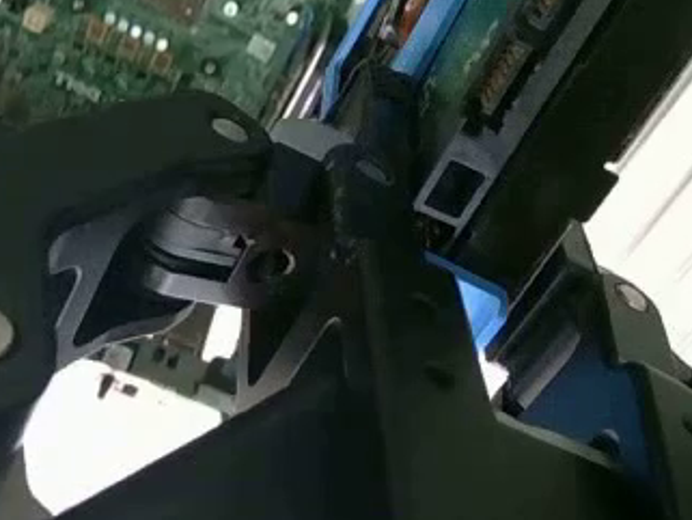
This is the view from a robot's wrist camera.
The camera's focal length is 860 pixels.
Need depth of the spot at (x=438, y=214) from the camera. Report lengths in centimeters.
12.5 cm or so.
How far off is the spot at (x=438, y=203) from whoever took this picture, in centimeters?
The camera is 12.6 cm from the spot at (x=438, y=203).
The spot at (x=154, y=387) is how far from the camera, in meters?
I'd estimate 0.389 m.
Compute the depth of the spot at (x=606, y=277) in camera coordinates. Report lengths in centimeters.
Maybe 12.5 cm.
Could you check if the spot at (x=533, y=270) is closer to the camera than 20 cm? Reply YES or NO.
YES
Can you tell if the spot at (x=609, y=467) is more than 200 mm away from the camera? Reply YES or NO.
NO
